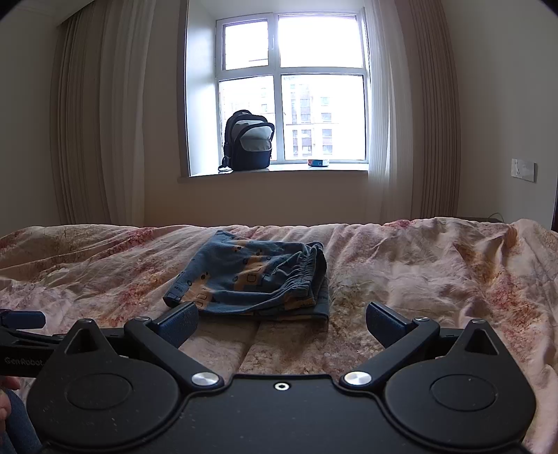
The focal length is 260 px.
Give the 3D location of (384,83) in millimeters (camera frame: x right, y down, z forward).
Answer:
(629, -967, 1323)

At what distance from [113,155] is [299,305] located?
1.919 metres

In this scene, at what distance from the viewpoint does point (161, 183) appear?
173.4 cm

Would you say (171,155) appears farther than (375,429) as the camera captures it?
Yes

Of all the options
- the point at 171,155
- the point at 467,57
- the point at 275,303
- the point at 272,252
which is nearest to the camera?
the point at 275,303

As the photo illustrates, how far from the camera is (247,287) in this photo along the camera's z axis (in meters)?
0.375

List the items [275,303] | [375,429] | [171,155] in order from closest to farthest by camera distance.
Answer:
[375,429] < [275,303] < [171,155]

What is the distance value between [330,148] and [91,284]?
7.346ft

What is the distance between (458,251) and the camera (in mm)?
403

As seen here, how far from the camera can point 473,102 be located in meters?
1.078

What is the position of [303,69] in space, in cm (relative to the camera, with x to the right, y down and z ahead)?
(19.4, -157.3, 204.8)

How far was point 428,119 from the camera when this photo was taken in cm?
130.4

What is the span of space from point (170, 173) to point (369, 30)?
170.4 cm

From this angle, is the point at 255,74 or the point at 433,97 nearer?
the point at 433,97

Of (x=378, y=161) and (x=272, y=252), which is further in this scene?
(x=378, y=161)

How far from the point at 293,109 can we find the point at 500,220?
1919mm

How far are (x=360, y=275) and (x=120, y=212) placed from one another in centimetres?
189.5

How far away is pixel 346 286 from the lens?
1.231 ft

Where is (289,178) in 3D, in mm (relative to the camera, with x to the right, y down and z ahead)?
(44, -399, 1674)

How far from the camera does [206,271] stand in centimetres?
39.8

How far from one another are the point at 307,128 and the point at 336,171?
0.854 meters

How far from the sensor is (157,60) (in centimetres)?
142.1

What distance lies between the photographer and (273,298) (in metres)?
0.328
